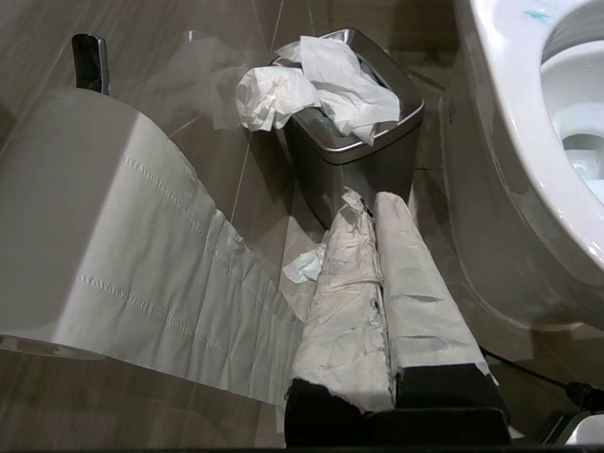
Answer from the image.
What depth does the camera see the point at (501,167) at? Measure in inches. Leave out the unit. 16.5
How far off is the point at (142,307) from the point at (501,167)? Measure in inches. Leave out the unit. 14.9
Determine whether the point at (142,307) is positioned farther from the camera than the point at (275,167). no
In three-dimensional space, how far apart are the point at (555,60) and the point at (236,93)? Measure in inches. Leave out the unit. 15.9
